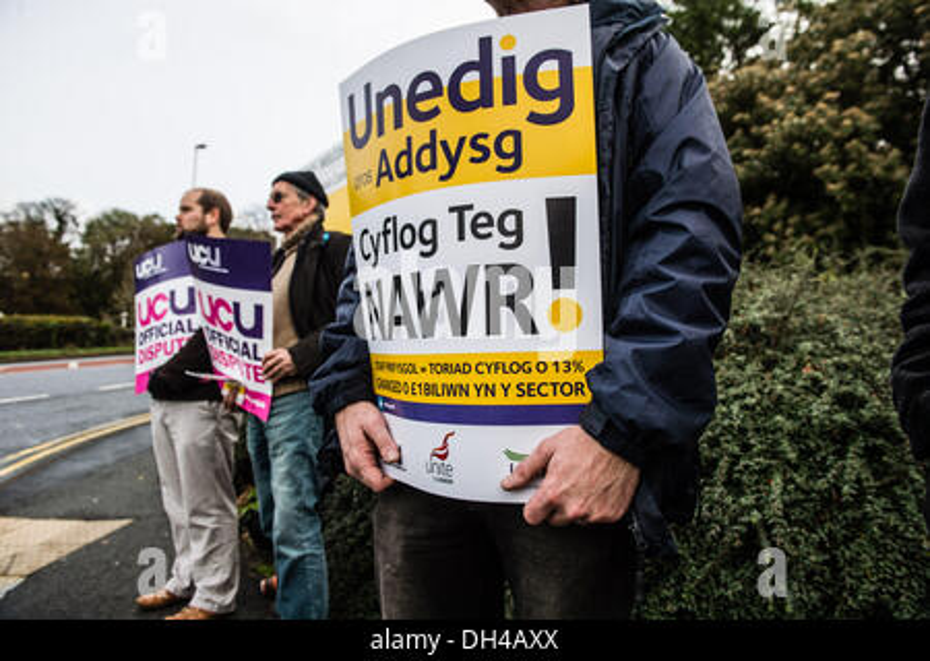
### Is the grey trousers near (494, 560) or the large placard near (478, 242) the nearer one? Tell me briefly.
It's the large placard.

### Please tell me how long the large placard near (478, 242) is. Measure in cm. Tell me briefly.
About 64.3cm.

